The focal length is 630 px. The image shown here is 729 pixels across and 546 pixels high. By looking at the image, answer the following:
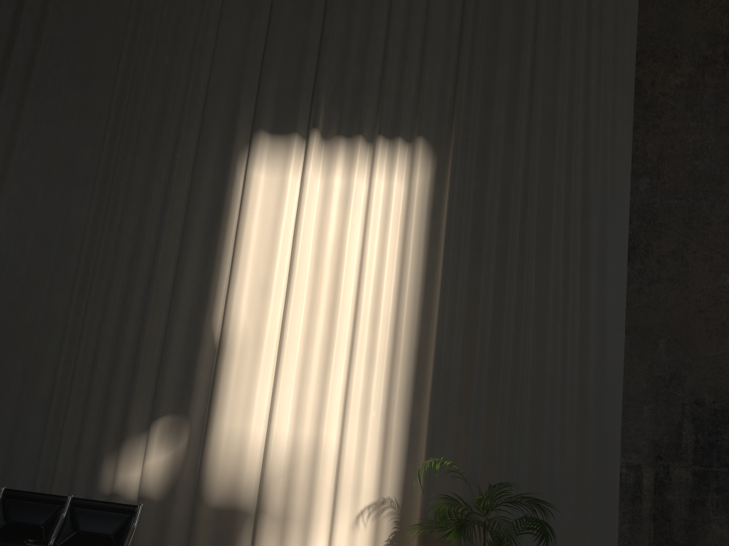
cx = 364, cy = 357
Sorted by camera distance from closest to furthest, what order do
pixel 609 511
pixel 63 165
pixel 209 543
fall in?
pixel 609 511
pixel 209 543
pixel 63 165

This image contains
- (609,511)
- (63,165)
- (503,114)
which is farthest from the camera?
(63,165)

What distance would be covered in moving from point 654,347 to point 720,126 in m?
2.19

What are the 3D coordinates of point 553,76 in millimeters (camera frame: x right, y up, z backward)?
(1780, 2651, -5893)

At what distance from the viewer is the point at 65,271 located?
6.18m

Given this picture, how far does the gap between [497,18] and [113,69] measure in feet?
13.0

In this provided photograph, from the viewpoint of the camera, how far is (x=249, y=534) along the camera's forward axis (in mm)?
5504

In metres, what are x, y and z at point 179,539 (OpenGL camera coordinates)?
(-1.65, -1.63, -5.58)

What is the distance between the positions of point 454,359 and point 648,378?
168cm

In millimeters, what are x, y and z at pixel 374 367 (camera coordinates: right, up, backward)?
(92, -93, -5580)

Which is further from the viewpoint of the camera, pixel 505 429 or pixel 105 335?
pixel 105 335

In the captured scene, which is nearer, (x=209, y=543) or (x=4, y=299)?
(x=209, y=543)

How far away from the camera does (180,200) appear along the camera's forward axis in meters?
6.22

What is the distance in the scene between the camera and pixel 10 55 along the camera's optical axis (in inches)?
268

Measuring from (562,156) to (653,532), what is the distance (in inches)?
134

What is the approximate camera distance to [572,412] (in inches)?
209

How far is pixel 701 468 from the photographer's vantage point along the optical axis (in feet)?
17.2

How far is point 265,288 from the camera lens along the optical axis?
5.87 metres

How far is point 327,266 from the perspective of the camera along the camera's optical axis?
5842 mm

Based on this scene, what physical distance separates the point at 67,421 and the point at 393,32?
490 cm

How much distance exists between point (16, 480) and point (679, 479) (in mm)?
5926

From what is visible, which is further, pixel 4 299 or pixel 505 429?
pixel 4 299

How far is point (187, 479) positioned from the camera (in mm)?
5649
